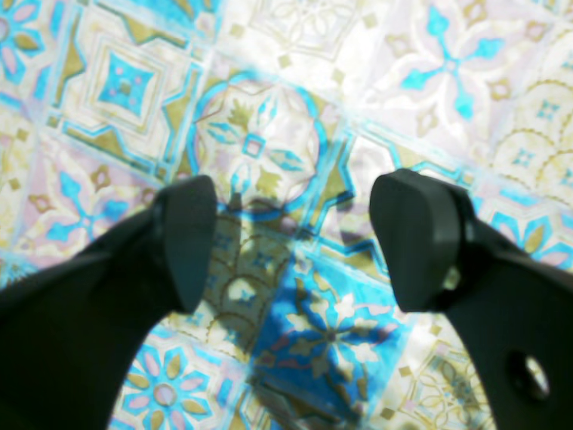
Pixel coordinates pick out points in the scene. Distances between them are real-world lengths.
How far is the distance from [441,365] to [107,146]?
10.05 inches

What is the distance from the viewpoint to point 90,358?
0.068 metres

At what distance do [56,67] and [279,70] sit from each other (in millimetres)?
142

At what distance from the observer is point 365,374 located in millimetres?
209

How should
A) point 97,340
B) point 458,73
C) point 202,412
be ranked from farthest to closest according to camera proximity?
point 202,412, point 458,73, point 97,340

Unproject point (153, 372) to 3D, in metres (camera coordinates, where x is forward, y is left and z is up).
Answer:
(0.237, 0.094, -0.112)

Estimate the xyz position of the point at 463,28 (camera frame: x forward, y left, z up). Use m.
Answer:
(0.172, -0.098, 0.103)

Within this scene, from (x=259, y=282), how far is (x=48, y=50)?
19.6 centimetres

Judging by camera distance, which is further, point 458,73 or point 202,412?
point 202,412

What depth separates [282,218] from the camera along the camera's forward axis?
7.99 inches

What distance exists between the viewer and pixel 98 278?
0.069 meters

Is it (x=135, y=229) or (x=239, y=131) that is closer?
(x=135, y=229)

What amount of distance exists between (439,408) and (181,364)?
0.582 feet

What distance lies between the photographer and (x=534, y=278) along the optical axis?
58 mm

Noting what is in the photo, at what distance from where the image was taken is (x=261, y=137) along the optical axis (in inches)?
7.77

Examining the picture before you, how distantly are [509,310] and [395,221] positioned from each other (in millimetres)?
37

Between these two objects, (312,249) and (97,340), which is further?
(312,249)

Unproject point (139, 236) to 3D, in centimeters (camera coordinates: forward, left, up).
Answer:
(8.0, 3.4, -0.5)

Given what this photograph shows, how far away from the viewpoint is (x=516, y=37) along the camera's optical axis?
0.169 m

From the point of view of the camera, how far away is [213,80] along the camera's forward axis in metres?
0.198

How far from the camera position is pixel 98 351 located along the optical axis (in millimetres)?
70

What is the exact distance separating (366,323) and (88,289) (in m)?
0.173

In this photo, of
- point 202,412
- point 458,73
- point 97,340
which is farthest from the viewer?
point 202,412
